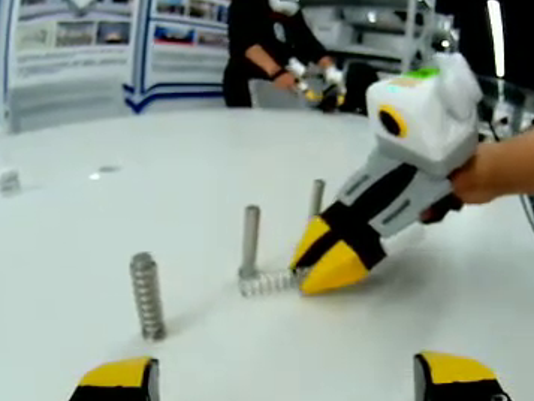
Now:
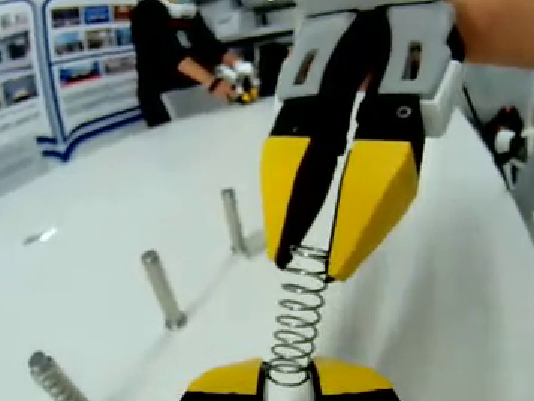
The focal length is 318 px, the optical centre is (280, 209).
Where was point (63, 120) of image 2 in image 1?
[146, 74]
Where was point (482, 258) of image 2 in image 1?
[507, 302]
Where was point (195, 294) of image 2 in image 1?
[268, 257]
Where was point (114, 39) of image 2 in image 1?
[215, 14]
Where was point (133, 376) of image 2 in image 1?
[202, 305]
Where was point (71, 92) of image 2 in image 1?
[161, 50]
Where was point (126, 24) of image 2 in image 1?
[227, 4]
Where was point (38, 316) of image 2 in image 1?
[109, 234]
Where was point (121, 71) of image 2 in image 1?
[214, 46]
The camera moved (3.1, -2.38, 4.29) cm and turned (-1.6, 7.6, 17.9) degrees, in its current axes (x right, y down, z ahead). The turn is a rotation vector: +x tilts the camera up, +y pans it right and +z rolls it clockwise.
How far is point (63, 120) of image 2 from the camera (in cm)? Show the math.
Same point in image 1: (146, 74)
Lens distortion: too large to triangulate
Depth by eye ≈ 177.6 cm
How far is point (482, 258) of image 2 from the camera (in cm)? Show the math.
Same point in image 1: (507, 302)
Lens distortion: too large to triangulate
Depth by eye ≈ 21.9 cm
